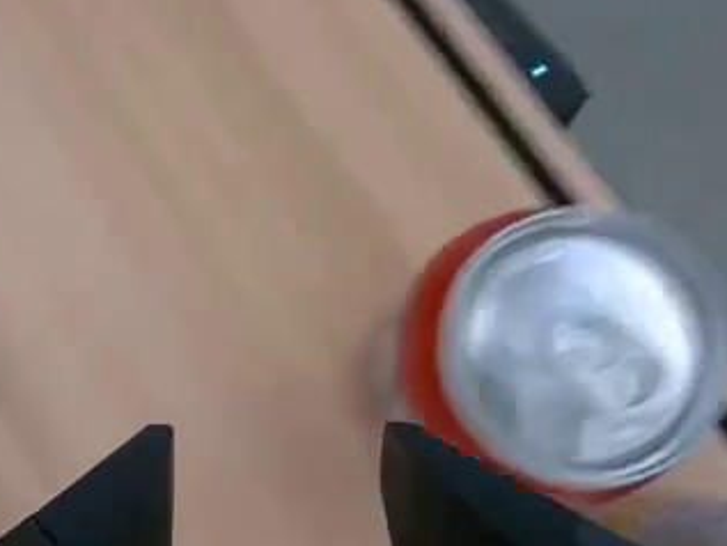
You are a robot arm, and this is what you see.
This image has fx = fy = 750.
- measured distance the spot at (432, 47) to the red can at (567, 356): 0.207 m
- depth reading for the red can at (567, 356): 0.154 m
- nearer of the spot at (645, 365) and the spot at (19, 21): The spot at (645, 365)
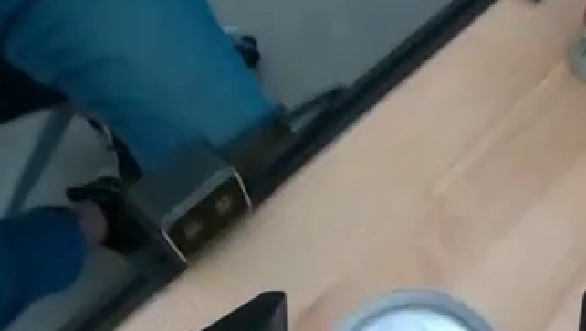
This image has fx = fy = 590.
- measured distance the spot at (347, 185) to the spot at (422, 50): 0.100 m
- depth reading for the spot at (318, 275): 0.298 m
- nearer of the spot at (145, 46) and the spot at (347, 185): The spot at (347, 185)
